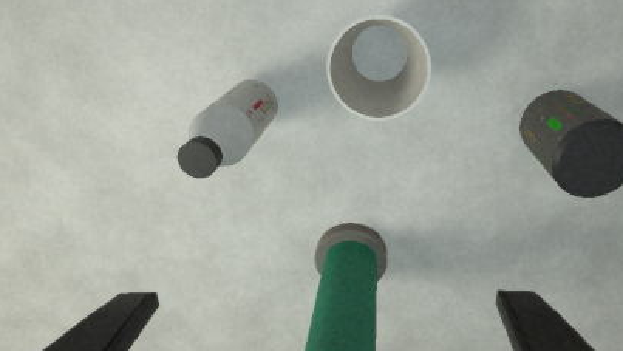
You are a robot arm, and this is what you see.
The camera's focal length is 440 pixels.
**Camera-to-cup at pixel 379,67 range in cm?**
about 45.1 centimetres

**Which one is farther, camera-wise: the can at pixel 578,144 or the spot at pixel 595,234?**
the spot at pixel 595,234

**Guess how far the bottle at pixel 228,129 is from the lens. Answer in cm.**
about 37.2 centimetres

